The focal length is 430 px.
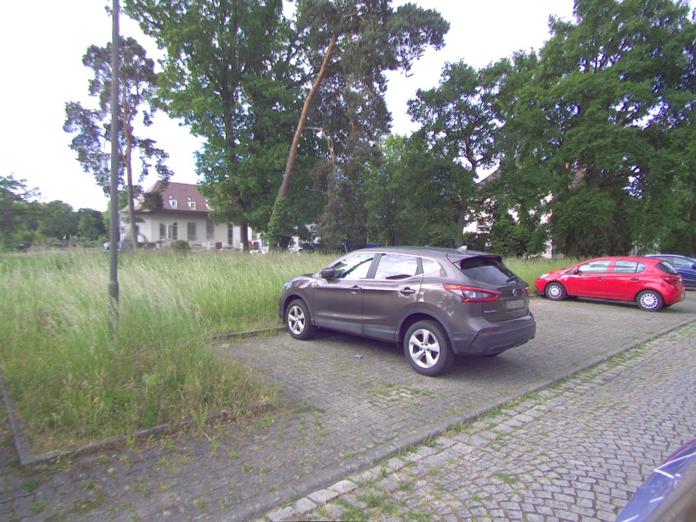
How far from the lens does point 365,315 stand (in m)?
6.29

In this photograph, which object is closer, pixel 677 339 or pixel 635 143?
pixel 677 339

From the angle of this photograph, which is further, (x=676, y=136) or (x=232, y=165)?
(x=676, y=136)

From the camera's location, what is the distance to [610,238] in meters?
55.5

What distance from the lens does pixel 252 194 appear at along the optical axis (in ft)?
111

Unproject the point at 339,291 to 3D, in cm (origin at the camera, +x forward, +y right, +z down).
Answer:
(671, -13, 45)

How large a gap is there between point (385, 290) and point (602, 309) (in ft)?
28.7

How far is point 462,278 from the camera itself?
17.5ft

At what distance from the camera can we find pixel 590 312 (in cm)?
1145

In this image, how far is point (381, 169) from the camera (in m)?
58.0

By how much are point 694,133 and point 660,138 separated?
11.1 meters

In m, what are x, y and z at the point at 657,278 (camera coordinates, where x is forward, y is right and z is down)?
(12.63, 8.62, 0.47)

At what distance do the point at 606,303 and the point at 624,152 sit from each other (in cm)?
2829

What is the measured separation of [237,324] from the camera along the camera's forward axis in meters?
7.50

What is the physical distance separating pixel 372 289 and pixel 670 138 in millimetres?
47656

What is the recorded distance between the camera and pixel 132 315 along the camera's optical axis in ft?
15.4

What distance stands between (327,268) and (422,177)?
32457mm

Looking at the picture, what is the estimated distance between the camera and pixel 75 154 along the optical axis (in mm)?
40460

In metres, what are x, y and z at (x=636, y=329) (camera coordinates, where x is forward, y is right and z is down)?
(9.08, 5.78, 1.33)

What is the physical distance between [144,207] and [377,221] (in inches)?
1340

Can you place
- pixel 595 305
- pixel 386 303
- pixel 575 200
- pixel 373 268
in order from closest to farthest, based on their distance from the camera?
pixel 386 303, pixel 373 268, pixel 595 305, pixel 575 200

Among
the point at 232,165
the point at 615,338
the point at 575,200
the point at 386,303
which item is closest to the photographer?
the point at 386,303

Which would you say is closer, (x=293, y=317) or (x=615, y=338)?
(x=293, y=317)
